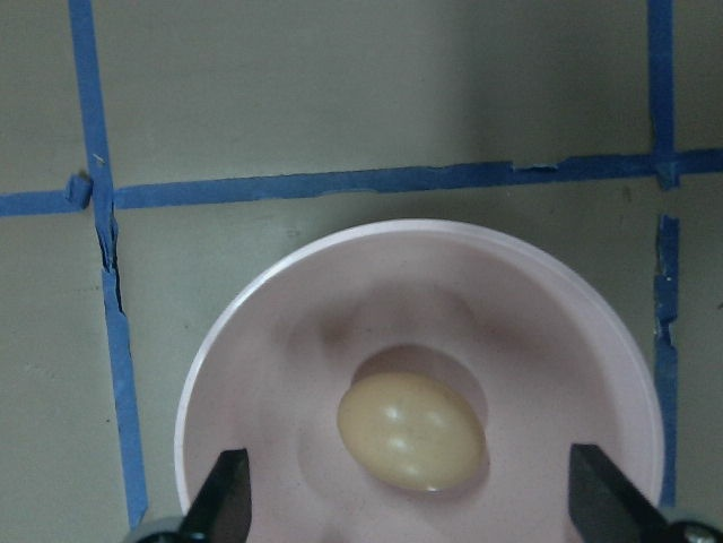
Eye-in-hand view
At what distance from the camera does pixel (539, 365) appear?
206 mm
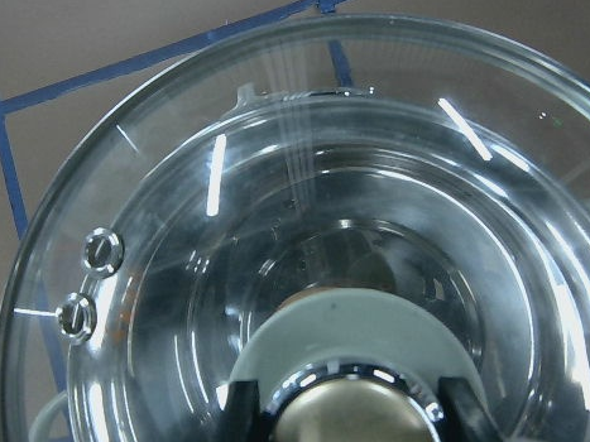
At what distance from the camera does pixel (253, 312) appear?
272 mm
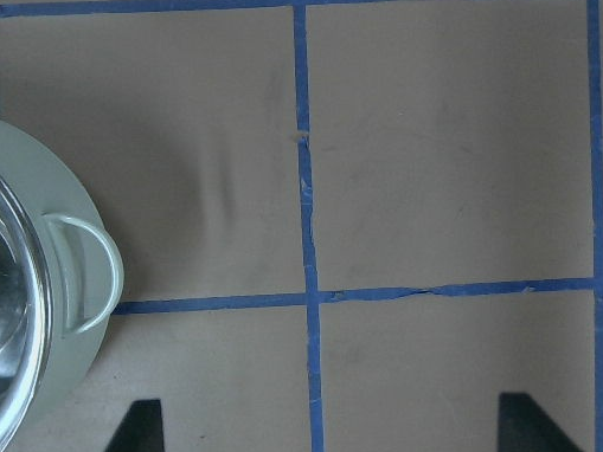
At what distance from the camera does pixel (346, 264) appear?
439 mm
